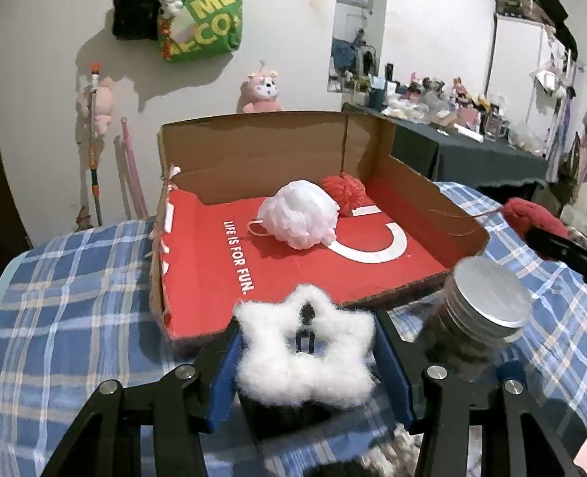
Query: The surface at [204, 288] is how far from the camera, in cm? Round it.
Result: 26 cm
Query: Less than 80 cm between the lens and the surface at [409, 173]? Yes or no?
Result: yes
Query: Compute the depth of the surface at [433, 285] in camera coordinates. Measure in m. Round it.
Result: 0.27 m
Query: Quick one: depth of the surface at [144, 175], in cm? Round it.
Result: 113 cm
